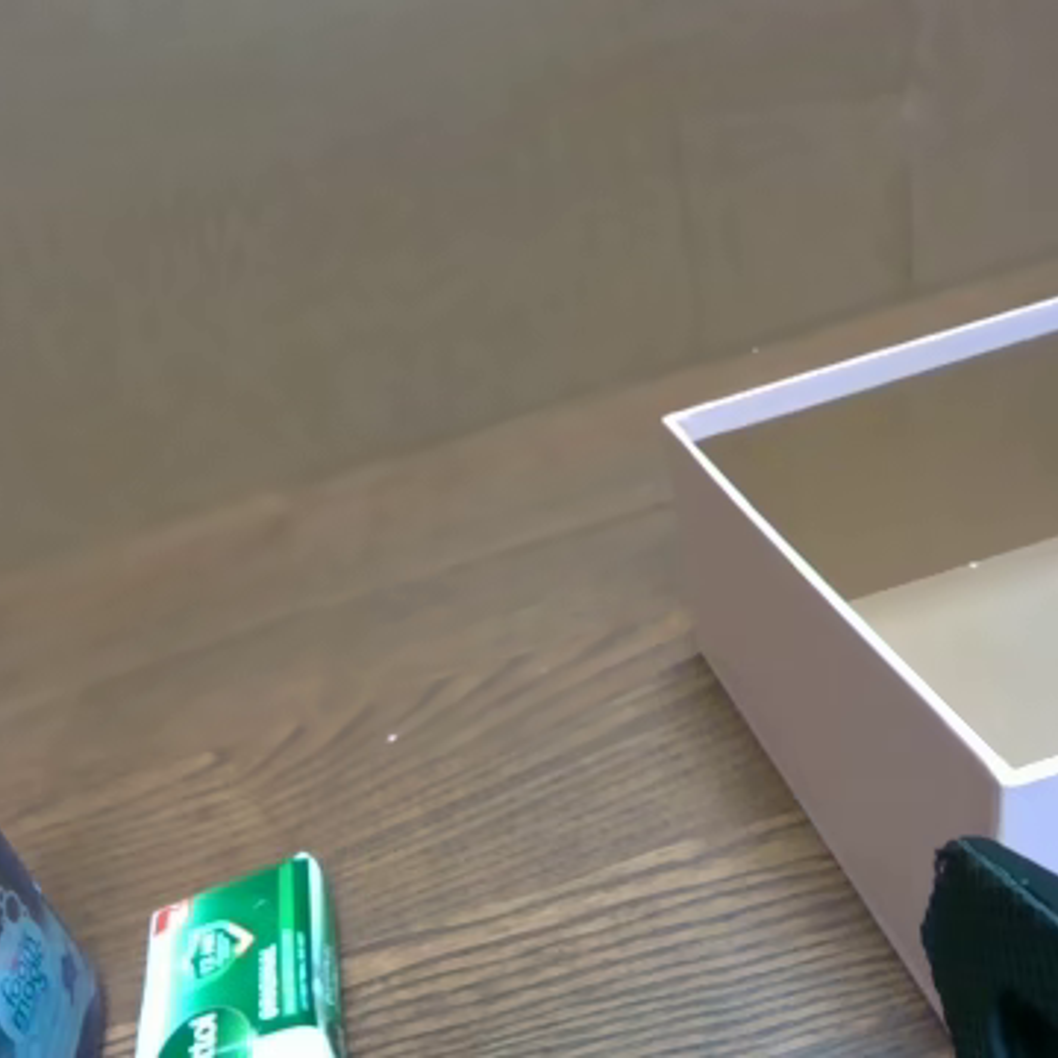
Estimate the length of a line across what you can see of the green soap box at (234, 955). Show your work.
Actual size ≈ 5.8 cm
Edges: (148, 955), (336, 955)
Size in pixels = 336 - 148 = 188 px
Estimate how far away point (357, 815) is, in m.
0.348
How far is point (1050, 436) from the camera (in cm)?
35.7
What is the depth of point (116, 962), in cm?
31.7
